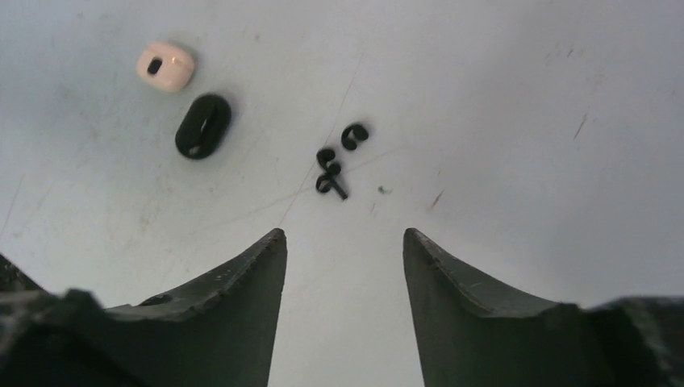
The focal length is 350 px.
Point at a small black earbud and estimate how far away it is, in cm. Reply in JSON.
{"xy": [355, 129], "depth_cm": 31.2}
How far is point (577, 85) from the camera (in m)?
0.304
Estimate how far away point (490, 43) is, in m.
0.321
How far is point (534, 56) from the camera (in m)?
0.314
